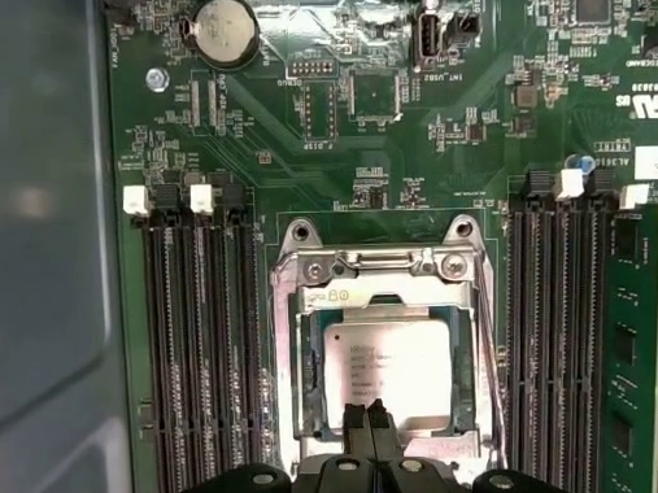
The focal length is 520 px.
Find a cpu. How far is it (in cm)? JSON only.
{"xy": [389, 362], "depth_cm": 17.3}
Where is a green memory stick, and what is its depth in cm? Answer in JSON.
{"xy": [627, 360], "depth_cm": 16.4}
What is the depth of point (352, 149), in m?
0.176
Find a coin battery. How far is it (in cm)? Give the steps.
Pixel: (227, 33)
Opposite edges: (190, 33), (258, 33)
Span in pixels = 258 - 190 = 68 px
Real span ≈ 2.2 cm
Distance = focal length * real span / span in pixels = 520 * 2.2 / 68 = 16.8 cm
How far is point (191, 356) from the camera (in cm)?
17.8
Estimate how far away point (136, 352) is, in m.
0.179
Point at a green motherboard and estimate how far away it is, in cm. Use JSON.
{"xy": [445, 100], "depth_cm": 17.5}
